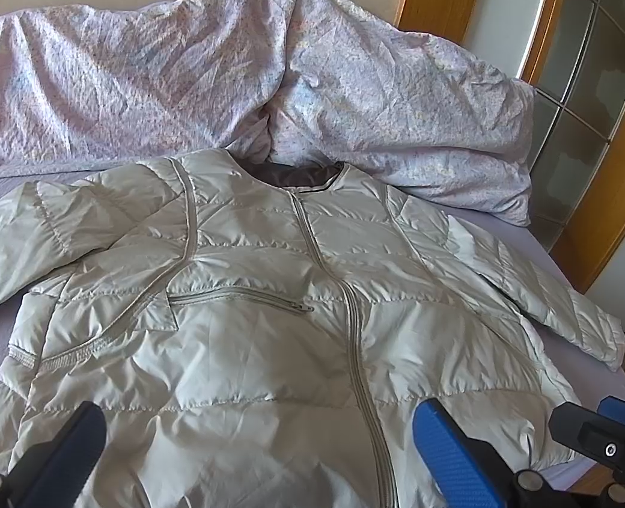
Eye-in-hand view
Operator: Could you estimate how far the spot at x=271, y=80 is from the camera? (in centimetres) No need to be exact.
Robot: The distance from the camera to the spot at x=271, y=80 is 58 cm.
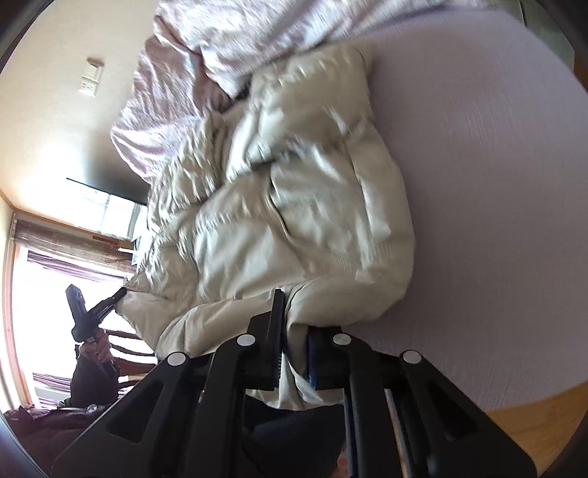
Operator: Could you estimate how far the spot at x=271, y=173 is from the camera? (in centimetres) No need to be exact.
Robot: The distance from the camera to the spot at x=271, y=173 is 24 cm.
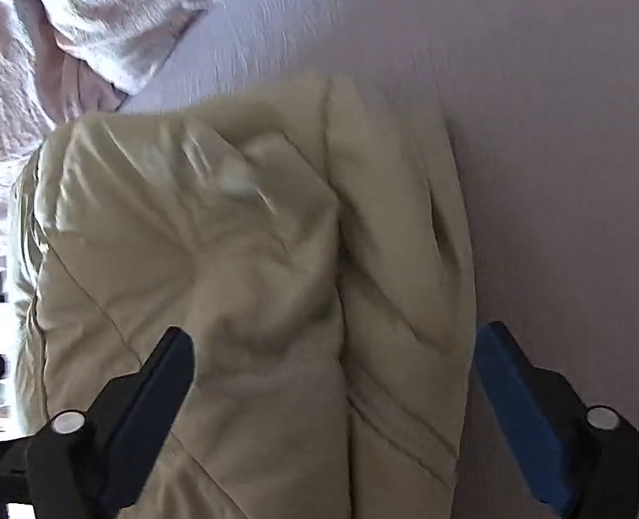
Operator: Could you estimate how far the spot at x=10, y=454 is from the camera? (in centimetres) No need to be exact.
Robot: The distance from the camera to the spot at x=10, y=454 is 7 cm.
